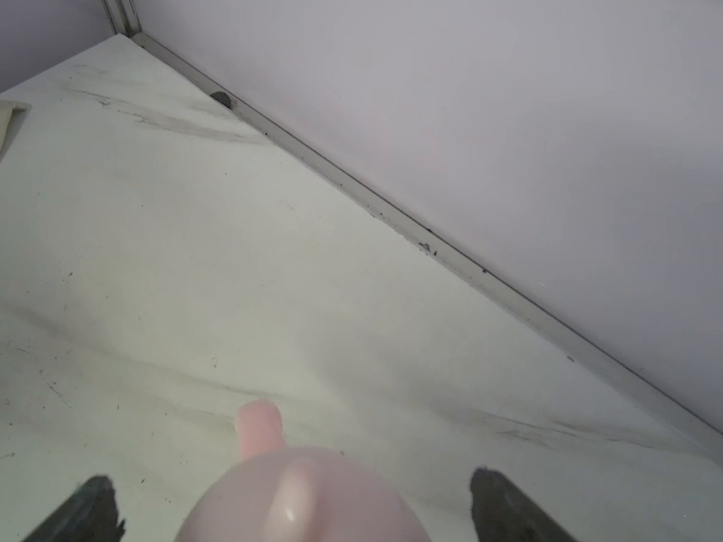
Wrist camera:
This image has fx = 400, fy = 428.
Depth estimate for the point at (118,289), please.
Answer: 296 millimeters
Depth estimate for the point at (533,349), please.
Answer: 307 millimeters
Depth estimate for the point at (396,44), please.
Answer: 291 millimeters
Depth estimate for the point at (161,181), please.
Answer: 359 millimeters
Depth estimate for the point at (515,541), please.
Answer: 86 millimeters
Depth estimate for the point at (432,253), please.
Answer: 356 millimeters
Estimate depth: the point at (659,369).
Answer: 315 millimeters
